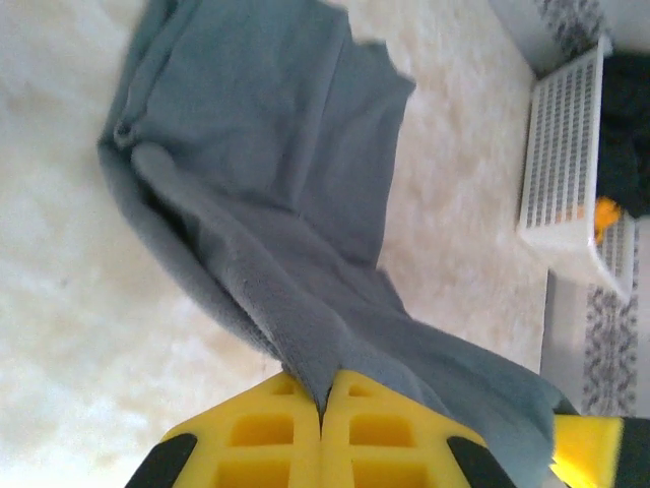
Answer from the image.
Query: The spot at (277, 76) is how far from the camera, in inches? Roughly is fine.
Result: The spot at (277, 76) appears at a camera distance of 12 inches.
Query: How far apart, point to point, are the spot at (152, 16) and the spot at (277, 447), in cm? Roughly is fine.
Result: The direct distance between the spot at (152, 16) and the spot at (277, 447) works out to 27 centimeters.
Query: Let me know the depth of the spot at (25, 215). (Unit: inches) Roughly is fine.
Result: The depth of the spot at (25, 215) is 8 inches.
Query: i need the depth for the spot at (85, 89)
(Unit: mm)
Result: The camera is separated from the spot at (85, 89) by 219 millimeters.
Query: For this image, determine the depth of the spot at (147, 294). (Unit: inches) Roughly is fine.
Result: The distance from the camera to the spot at (147, 294) is 9 inches.
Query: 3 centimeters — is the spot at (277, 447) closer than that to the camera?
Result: no
